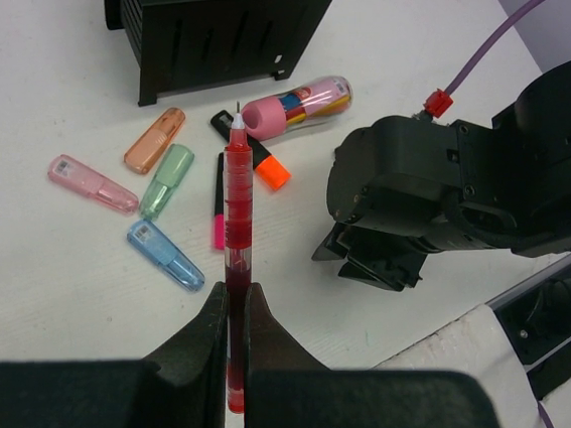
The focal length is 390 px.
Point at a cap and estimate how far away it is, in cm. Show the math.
Pixel: (270, 170)
Endpoints: (262, 162), (283, 183)
Apparent size = sqrt((283 - 262)^2 + (183 - 162)^2) = 30 px
True size: about 3.2 cm
Depth = focal length * true size / apparent size = 390 * 3.2 / 30 = 41.6 cm
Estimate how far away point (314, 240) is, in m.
0.428
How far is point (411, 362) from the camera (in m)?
0.414
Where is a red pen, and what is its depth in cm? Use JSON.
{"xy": [239, 170], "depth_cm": 12.3}
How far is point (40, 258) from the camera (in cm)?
34.5
